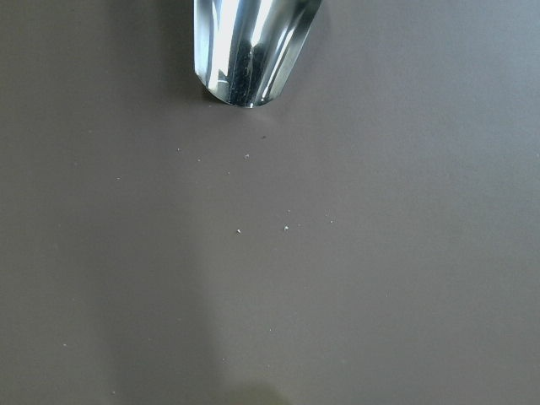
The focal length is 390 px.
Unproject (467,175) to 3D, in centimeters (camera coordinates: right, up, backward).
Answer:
(16.5, 2.2, -32.9)

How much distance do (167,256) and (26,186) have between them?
0.127m

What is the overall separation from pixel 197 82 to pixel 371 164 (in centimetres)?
15.9

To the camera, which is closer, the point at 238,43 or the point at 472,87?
the point at 238,43

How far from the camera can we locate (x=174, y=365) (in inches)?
12.90

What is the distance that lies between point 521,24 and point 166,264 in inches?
14.12

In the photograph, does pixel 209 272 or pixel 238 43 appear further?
pixel 209 272

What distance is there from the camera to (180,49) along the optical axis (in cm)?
31.6

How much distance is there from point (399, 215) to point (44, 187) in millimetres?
294

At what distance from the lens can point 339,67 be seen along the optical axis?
0.321 metres

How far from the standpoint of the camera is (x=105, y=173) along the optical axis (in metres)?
0.318

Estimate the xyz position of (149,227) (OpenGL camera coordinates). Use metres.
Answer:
(-0.100, -0.022, -0.322)

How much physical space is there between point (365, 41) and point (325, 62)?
0.038 meters

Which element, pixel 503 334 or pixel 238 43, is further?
pixel 503 334

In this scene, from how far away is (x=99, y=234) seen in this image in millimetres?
320

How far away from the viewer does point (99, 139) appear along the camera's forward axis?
1.040 feet

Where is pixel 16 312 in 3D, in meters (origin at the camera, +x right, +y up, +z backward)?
(-0.210, -0.092, -0.321)

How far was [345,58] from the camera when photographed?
32.1 centimetres

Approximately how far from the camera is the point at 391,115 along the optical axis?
32.5 centimetres

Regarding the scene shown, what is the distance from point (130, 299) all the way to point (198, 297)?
0.185 ft

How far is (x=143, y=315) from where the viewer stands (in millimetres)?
325
